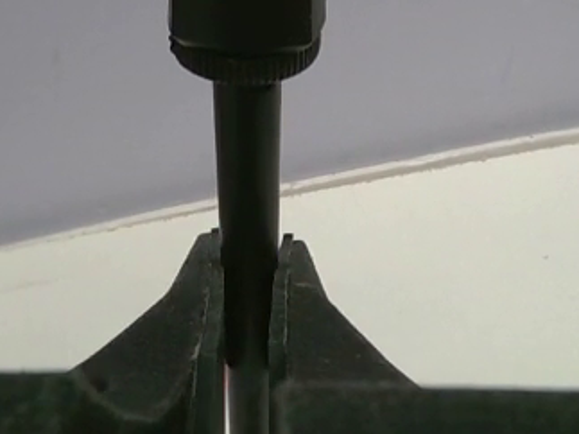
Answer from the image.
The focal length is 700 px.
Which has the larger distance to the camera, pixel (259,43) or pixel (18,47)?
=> That's pixel (18,47).
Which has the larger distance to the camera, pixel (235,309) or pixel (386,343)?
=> That's pixel (386,343).
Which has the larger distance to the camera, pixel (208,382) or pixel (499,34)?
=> That's pixel (499,34).
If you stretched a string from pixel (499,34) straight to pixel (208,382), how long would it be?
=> Estimated: 44.6 centimetres.
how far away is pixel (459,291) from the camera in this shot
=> The depth is 43.4 centimetres.
